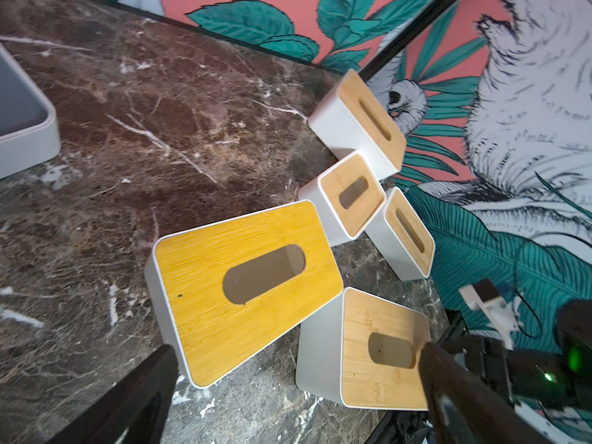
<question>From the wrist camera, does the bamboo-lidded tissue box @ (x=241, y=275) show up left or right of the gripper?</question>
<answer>Confirmed: left.</answer>
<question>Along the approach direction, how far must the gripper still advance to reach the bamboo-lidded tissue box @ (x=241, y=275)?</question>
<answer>Around 13.7 cm forward.</answer>
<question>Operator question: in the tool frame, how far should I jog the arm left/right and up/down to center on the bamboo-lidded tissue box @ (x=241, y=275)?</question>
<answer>You'd move 5.5 cm left and 7.6 cm down.</answer>
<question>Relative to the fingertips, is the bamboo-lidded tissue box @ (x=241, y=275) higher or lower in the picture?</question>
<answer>In the picture, the bamboo-lidded tissue box @ (x=241, y=275) appears higher than the fingertips.</answer>
